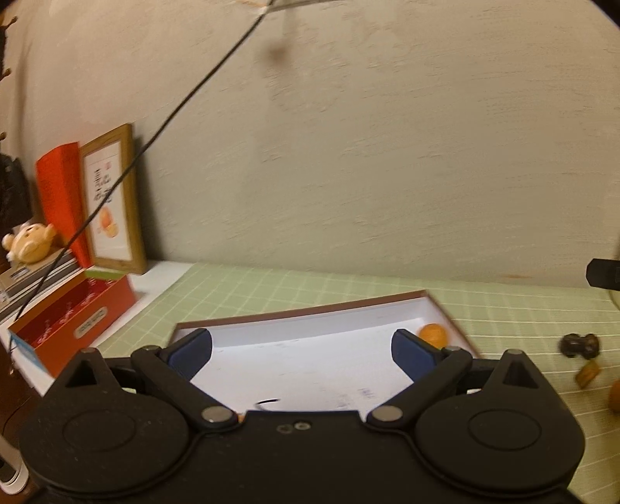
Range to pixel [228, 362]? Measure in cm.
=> About 32.9cm from the camera.
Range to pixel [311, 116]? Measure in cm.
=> About 42.6cm from the camera.
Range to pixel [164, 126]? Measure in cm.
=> About 33.8cm from the camera.
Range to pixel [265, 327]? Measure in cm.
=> About 34.8cm from the camera.
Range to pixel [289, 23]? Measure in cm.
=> About 35.8cm from the camera.
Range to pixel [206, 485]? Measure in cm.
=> About 3.8cm from the camera.
